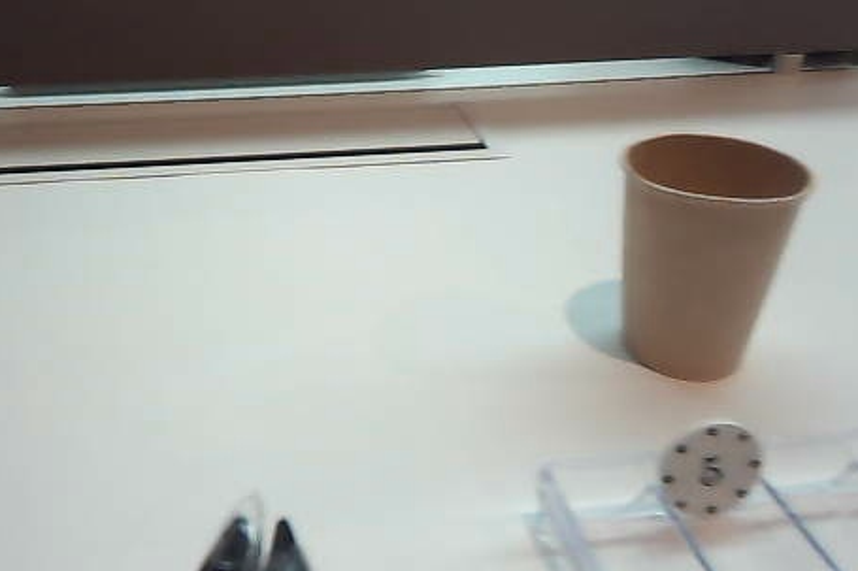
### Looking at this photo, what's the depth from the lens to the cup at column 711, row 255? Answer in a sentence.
The camera sees the cup at column 711, row 255 at a depth of 33.7 centimetres.

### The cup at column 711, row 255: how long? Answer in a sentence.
The overall length of the cup at column 711, row 255 works out to 10.8 centimetres.

